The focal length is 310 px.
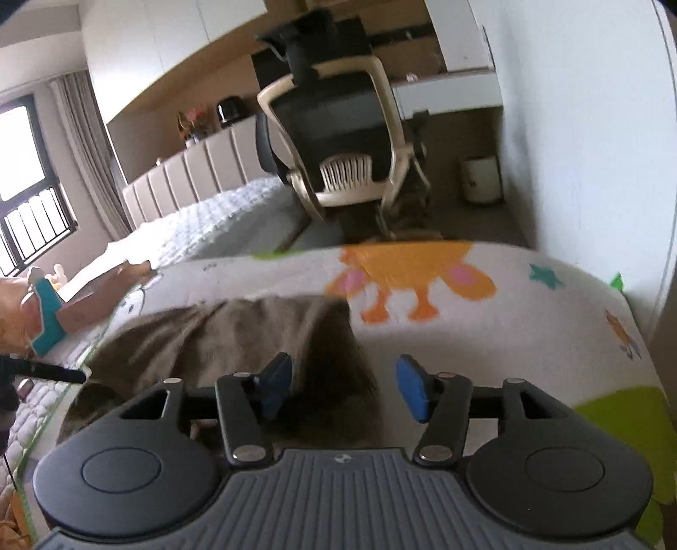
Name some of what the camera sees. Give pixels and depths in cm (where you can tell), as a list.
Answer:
- office chair (339, 140): 98.4 cm
- mat (508, 339): 22.4 cm
- small bin (482, 178): 156.6 cm
- white quilted bed (220, 224): 84.6 cm
- teal strap (42, 313)

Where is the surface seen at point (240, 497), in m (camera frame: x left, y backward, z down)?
(0.019, -0.043, 0.035)

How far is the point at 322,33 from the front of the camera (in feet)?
2.340

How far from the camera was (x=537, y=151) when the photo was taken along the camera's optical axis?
830 millimetres

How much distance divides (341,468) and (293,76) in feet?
3.337

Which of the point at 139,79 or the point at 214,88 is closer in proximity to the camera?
the point at 139,79

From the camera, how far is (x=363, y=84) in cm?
79.8

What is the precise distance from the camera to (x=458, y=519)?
3.9 centimetres

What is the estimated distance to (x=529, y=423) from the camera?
6.1 cm

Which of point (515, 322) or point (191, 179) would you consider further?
point (191, 179)

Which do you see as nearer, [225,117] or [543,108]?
[543,108]

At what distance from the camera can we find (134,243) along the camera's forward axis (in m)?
1.287

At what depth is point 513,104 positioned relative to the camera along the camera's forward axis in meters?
0.930

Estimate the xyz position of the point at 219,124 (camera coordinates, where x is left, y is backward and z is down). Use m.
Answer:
(0.885, -1.775, -1.160)

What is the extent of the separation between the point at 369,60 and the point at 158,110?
2.039 m

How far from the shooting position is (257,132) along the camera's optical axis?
3.278 feet

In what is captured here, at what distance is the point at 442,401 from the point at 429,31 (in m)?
1.940

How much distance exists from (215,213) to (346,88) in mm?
643
